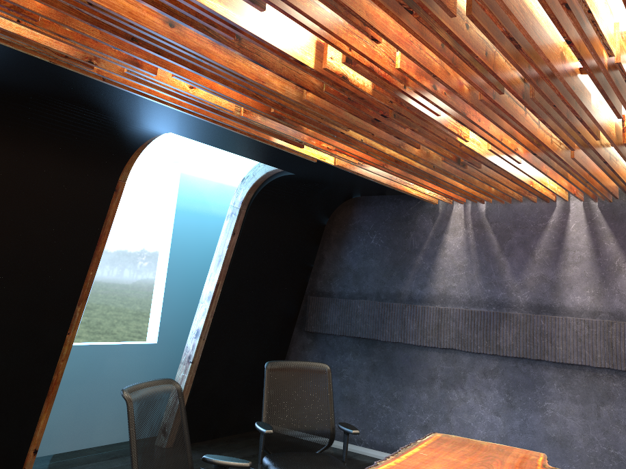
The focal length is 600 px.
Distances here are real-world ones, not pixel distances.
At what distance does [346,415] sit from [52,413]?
328 centimetres

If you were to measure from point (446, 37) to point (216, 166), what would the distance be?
233 inches

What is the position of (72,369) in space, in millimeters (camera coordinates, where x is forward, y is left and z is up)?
(6590, 2512, -1389)

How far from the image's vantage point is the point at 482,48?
2770mm

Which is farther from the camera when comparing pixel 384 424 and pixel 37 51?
pixel 384 424

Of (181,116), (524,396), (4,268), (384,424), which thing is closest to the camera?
(181,116)

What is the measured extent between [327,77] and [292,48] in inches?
12.5

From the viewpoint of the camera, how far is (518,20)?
234 centimetres

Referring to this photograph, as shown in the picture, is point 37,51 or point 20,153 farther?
point 20,153

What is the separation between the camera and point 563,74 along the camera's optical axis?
9.54ft

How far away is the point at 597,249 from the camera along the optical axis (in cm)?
611

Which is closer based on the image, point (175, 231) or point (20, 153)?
point (20, 153)

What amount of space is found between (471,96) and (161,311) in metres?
5.25

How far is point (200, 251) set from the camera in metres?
7.99

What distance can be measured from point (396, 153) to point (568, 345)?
2849mm

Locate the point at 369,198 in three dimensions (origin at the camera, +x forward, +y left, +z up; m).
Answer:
(7.80, -0.73, 0.47)

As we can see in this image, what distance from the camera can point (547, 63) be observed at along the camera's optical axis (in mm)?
2735

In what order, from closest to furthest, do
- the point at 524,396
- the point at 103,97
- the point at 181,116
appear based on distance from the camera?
the point at 103,97, the point at 181,116, the point at 524,396

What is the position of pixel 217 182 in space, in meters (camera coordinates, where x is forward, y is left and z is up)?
(8.20, 1.30, 0.71)

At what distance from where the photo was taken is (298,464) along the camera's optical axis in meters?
4.56

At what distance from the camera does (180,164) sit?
7697 mm

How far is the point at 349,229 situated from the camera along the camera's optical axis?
792 cm

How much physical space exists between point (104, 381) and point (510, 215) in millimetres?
4831
